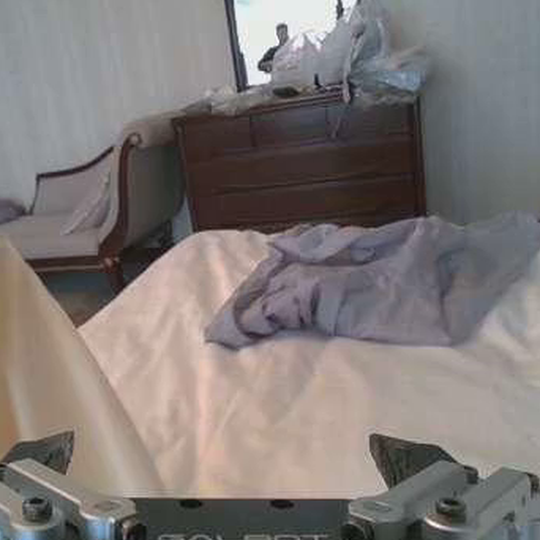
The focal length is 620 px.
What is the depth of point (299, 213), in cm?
297.5
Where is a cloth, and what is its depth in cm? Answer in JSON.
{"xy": [411, 281], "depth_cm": 96.3}
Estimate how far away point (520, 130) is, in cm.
293.8
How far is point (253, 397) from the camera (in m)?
0.799
